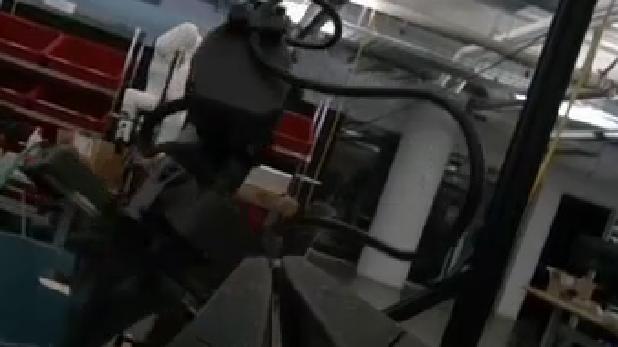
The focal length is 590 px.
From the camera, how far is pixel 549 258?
5055 mm

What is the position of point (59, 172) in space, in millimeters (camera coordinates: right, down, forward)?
(-152, -1, 344)

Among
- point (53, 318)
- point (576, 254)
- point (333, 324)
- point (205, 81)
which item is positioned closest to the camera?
point (333, 324)

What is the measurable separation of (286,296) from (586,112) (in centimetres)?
548.2

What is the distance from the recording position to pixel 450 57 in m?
5.09

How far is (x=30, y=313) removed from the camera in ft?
1.96

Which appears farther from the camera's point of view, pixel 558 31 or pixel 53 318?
pixel 558 31

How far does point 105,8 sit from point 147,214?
15.782 ft

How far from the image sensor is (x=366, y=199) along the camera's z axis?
16.222 ft

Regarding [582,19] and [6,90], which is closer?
[582,19]

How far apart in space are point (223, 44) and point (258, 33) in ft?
0.07

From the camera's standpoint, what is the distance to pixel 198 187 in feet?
1.23

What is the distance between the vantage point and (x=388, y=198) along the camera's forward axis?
4.98 metres

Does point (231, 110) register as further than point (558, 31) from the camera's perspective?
No

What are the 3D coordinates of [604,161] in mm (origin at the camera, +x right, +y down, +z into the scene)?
(2396, -94, 5206)

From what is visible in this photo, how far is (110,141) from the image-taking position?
9.901ft

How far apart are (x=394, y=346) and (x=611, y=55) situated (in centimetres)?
495.2

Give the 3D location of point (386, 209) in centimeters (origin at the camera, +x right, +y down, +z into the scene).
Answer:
(61.5, 29.4, 497.3)

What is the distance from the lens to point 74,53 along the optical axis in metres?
3.40

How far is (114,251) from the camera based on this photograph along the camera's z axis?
355 millimetres

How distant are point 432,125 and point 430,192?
0.56 meters

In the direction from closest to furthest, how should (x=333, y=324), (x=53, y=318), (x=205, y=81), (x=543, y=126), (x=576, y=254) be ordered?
(x=333, y=324) < (x=205, y=81) < (x=53, y=318) < (x=543, y=126) < (x=576, y=254)

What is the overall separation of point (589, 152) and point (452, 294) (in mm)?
4855
